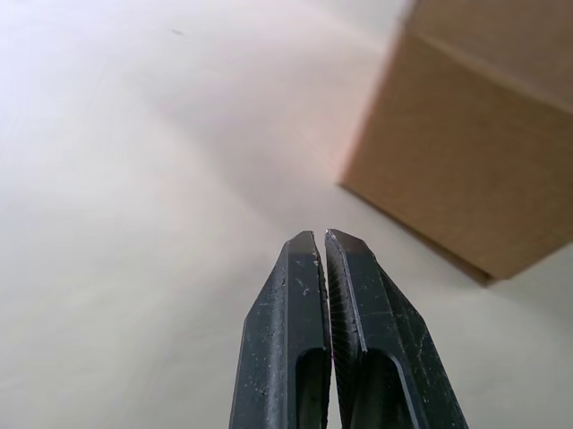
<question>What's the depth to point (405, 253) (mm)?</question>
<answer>Estimated at 121 millimetres.</answer>
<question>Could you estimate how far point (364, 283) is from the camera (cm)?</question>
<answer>Point (364, 283) sits about 6.8 centimetres away.</answer>
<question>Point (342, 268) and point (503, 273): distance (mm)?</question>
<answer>I'd say 76 millimetres.</answer>
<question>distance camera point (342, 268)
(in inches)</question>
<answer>About 2.9 inches from the camera.</answer>
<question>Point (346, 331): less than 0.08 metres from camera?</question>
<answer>Yep</answer>
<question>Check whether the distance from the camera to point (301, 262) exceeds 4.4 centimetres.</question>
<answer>Yep</answer>
